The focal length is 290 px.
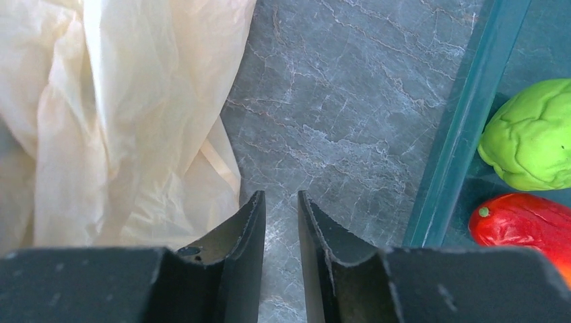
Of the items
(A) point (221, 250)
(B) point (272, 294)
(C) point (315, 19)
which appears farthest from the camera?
(B) point (272, 294)

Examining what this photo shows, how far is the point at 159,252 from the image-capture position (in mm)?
34

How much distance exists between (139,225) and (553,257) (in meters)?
0.268

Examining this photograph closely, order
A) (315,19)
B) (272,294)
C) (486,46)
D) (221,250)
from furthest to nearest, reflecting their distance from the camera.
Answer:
(272,294), (315,19), (486,46), (221,250)

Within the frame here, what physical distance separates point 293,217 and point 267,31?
151 mm

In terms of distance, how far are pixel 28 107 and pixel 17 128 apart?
1.5 cm

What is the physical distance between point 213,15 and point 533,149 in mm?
231

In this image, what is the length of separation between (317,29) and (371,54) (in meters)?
0.046

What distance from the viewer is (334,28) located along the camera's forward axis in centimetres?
22.3

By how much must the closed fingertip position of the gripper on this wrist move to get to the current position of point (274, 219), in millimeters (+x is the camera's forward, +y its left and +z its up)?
(96, 7, -30)

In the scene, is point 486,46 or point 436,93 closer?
point 486,46

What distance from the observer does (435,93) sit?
225 mm

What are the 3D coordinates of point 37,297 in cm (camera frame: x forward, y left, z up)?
(3.1, 2.6, -1.4)

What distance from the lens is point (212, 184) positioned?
21.8 cm

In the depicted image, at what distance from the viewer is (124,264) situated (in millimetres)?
33

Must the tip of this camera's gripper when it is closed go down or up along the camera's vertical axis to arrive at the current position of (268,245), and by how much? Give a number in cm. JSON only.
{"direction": "down", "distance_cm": 5.4}

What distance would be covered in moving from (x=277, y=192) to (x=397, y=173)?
9.9cm

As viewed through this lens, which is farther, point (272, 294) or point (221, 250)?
point (272, 294)

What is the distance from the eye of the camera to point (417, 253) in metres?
0.034

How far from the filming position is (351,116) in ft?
0.757

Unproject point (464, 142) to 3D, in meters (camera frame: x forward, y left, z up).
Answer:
(0.145, -0.090, 0.010)

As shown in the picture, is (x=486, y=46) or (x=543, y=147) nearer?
(x=486, y=46)

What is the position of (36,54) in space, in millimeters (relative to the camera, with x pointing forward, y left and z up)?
(190, 164, 72)

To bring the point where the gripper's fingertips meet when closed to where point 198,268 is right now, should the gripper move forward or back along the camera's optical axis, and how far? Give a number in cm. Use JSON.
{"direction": "back", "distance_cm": 10.6}

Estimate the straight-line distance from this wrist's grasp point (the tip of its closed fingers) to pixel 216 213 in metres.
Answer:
0.084

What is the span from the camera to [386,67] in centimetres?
22.4

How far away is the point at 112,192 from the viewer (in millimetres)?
179
